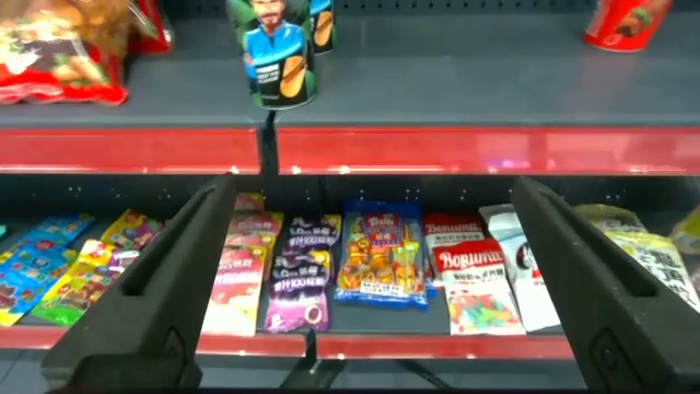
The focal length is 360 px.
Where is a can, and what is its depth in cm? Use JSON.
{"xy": [270, 21], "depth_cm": 28.2}
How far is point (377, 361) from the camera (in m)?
0.946
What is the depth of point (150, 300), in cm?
7.6
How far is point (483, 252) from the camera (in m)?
0.659
